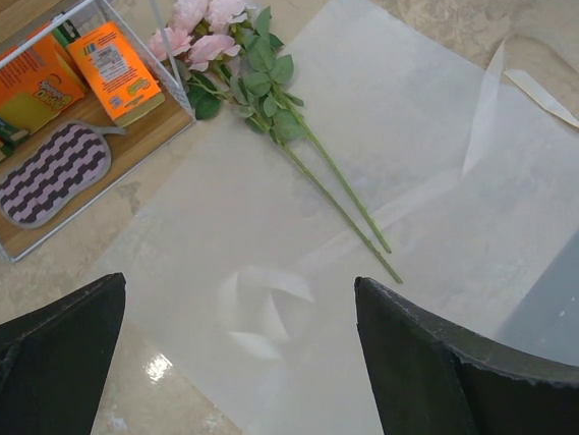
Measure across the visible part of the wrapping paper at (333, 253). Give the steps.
Actual size ≈ 56.4 cm
Endpoints: (212, 400), (484, 72)
Size in the image = √((484 − 212)² + (400 − 72)²) = 426 px
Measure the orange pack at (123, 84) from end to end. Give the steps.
Actual size ≈ 12.6 cm
Endpoints: (90, 32), (143, 115)
Size in the image = √((143 − 90)² + (115 − 32)²) = 98 px
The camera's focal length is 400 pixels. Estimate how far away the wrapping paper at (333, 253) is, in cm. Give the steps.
Depth = focal length × actual size / size in the image = 400 × 56.4 / 426 = 53.0 cm
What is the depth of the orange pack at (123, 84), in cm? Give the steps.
Depth = focal length × actual size / size in the image = 400 × 12.6 / 98 = 51.4 cm
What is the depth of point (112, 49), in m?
0.504
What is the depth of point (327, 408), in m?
0.452
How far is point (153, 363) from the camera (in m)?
0.469
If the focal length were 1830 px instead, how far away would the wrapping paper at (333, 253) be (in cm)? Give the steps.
Depth = focal length × actual size / size in the image = 1830 × 56.4 / 426 = 242.3 cm
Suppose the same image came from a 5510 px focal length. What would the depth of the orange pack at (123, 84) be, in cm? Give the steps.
Depth = focal length × actual size / size in the image = 5510 × 12.6 / 98 = 708.4 cm
